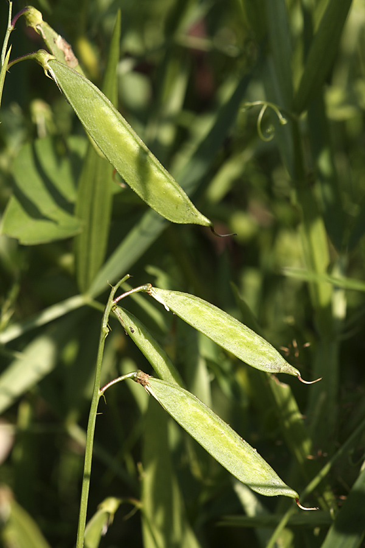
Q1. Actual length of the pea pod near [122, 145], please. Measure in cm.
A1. My estimate is 3.5 cm.

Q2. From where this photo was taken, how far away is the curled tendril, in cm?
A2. 12.4 cm.

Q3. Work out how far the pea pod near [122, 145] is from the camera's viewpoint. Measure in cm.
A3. Looks like 10.2 cm.

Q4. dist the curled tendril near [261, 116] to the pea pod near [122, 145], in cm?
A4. I'd say 3.3 cm.

